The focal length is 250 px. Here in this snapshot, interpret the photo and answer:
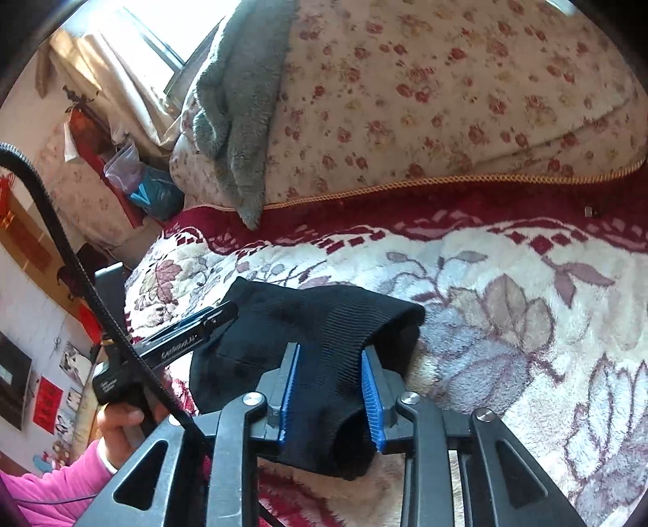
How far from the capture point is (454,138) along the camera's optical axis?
0.28m

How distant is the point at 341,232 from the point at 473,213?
206 millimetres

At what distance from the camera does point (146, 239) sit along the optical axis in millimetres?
1247

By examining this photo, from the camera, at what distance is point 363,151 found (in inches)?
14.50

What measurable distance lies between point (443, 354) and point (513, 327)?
6.3 centimetres

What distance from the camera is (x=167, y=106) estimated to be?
0.74 m

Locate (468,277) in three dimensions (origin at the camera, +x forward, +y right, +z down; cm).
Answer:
(20.3, 13.1, -1.0)

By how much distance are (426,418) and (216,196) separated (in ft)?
2.48

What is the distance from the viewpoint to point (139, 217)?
0.90 m

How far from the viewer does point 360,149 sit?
0.37m

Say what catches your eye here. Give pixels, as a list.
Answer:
- black cable (60, 243)
- pants (324, 324)

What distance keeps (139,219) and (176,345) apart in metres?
1.10

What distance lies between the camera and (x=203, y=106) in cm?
42.5

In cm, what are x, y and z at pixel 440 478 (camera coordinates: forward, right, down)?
(4.4, 2.9, 4.8)

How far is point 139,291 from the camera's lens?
56.6cm

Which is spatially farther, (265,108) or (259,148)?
(259,148)

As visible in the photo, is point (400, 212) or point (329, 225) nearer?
point (400, 212)

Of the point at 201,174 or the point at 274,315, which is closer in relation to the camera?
the point at 274,315
